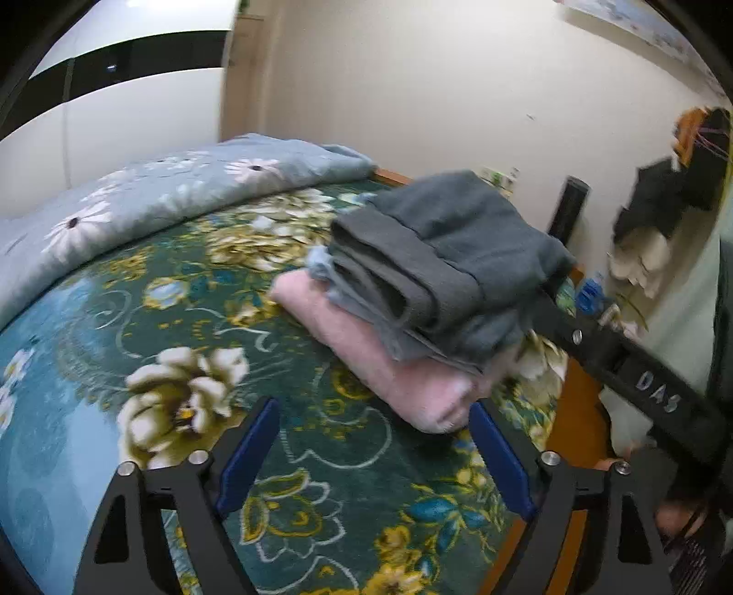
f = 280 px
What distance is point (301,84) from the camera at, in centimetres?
195.4 centimetres

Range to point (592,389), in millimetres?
904 millimetres

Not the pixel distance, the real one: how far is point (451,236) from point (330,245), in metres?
0.102 metres

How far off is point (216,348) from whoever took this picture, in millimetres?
260 millimetres

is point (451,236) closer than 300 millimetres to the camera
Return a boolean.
true

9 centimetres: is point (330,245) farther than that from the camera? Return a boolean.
true

